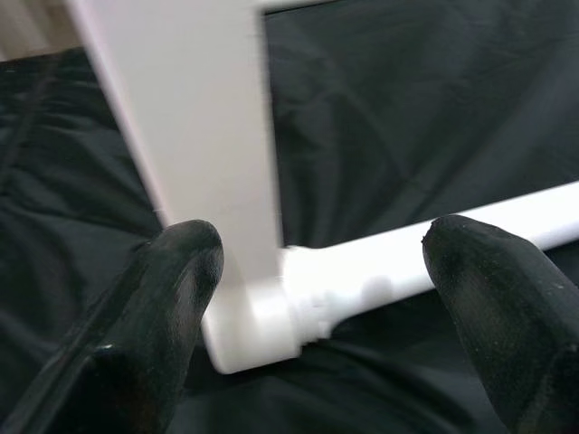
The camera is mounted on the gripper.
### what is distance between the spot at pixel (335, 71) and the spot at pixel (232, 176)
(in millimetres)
About 282 mm.

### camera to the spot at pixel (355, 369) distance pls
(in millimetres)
About 150 mm.

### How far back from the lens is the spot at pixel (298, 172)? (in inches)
About 9.8 in.

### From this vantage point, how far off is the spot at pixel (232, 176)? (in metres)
About 0.104 m.

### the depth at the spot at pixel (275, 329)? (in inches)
About 5.5 in.

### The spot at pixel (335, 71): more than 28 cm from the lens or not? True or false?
True.

